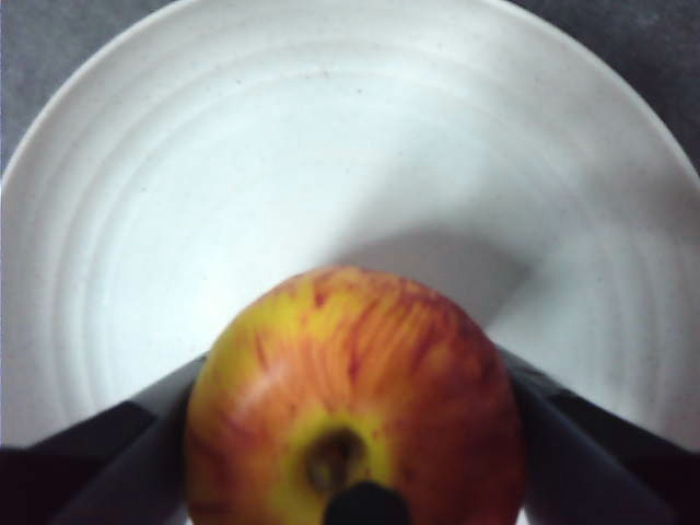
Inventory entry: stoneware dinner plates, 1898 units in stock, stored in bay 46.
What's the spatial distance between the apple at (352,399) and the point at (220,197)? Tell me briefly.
Just about 0.087 m.
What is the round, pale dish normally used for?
Serving or holding food
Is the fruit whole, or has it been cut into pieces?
The fruit looks whole.
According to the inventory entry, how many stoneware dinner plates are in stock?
There are 1898 units in stock.
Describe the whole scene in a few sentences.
A red and yellow apple is seen from above, over a pale round plate with faint ridges. Dark gripper fingers reach in on both sides of the apple. The plate sits on a dark grey surface.
